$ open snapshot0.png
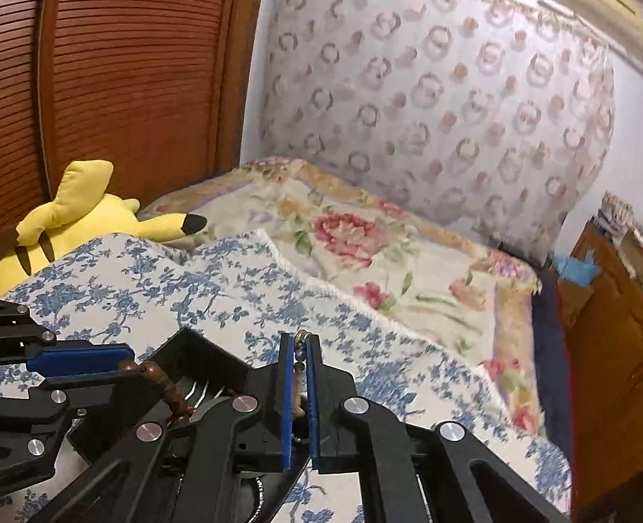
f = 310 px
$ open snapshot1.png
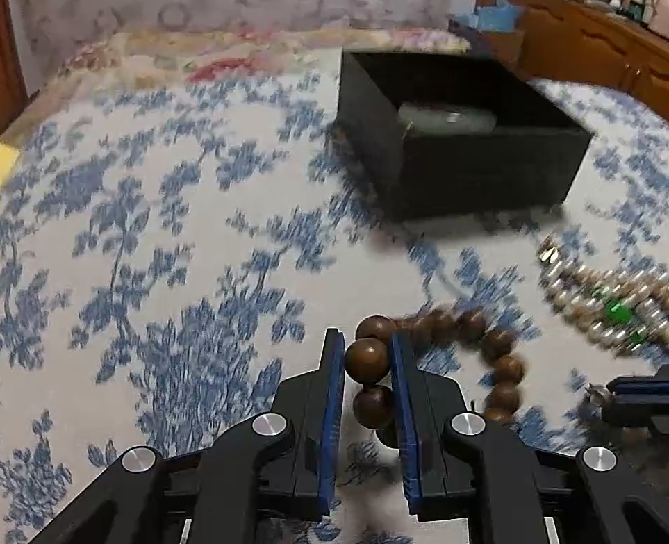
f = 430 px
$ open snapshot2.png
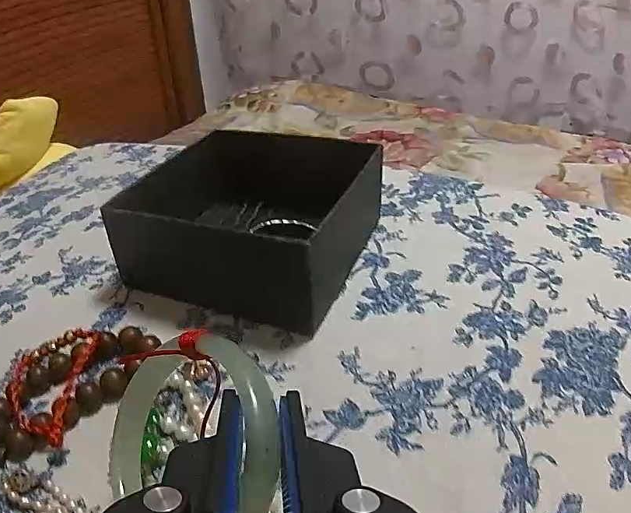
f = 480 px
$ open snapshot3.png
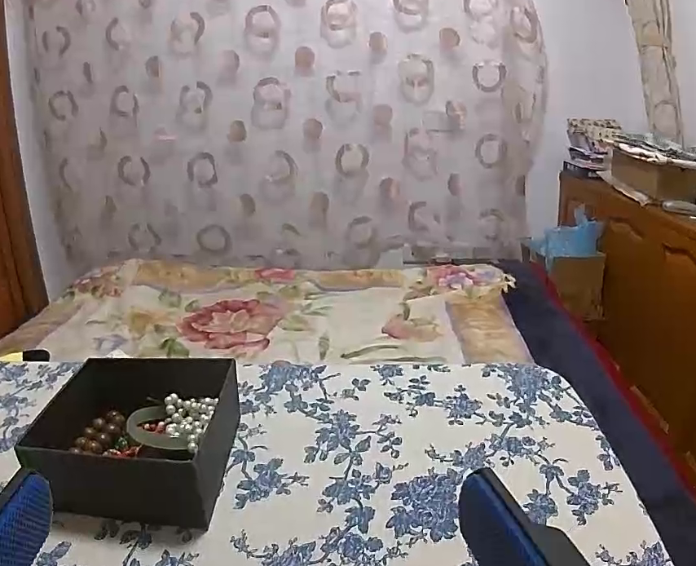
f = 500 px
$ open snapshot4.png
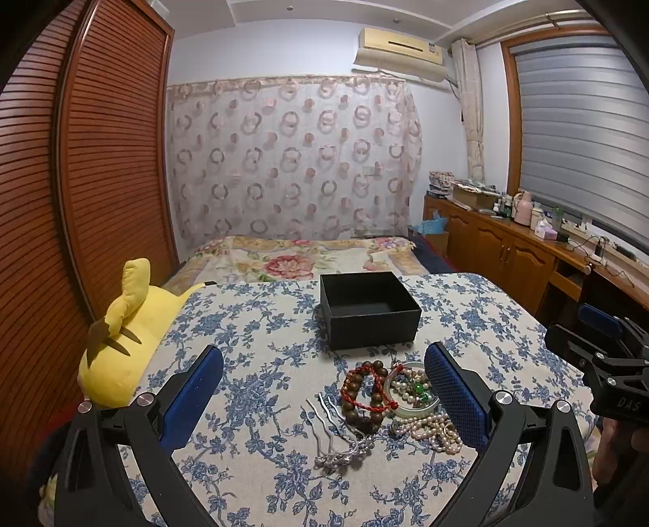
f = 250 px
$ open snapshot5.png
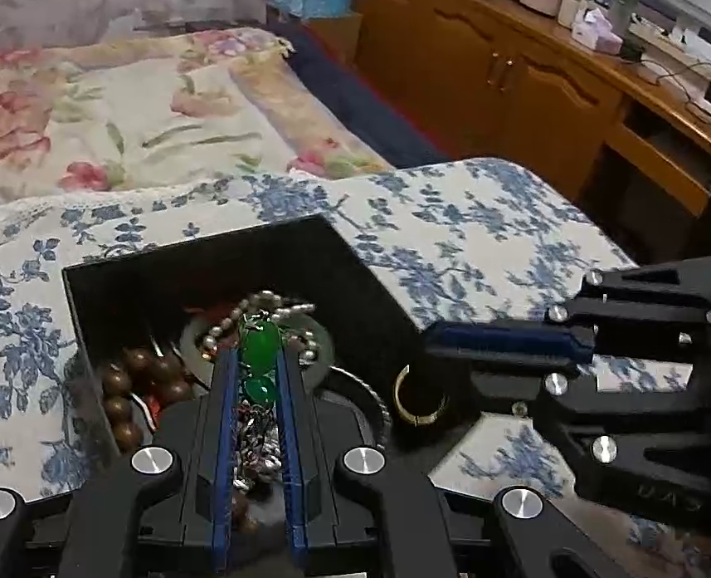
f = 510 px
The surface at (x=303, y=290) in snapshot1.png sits 7.8 inches from the camera.
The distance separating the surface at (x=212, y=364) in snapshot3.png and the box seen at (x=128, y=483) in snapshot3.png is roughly 5.1 inches.
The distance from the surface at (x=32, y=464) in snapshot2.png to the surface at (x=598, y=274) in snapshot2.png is 13.5 inches.
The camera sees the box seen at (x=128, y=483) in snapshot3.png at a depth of 10.4 inches.
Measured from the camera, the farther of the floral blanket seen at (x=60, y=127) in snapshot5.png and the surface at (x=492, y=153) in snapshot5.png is the surface at (x=492, y=153) in snapshot5.png.
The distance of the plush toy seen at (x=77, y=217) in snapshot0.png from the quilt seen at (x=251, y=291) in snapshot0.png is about 16.1 inches.
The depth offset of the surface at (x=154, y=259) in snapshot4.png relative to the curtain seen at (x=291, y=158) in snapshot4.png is -37.9 inches.
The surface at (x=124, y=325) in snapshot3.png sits 47.0 inches from the camera.
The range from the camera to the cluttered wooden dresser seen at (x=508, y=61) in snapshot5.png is 54.1 inches.
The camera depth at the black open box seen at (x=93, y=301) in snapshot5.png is 7.8 inches.
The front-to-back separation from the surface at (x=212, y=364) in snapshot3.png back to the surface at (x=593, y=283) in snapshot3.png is 55.8 inches.
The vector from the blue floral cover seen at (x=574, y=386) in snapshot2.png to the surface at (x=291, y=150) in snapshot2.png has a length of 9.2 inches.
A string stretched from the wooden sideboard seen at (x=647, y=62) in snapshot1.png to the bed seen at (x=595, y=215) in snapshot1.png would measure 55.5 inches.
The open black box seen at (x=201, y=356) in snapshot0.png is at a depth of 8.5 inches.
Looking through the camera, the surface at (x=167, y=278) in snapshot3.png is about 57.8 inches away.
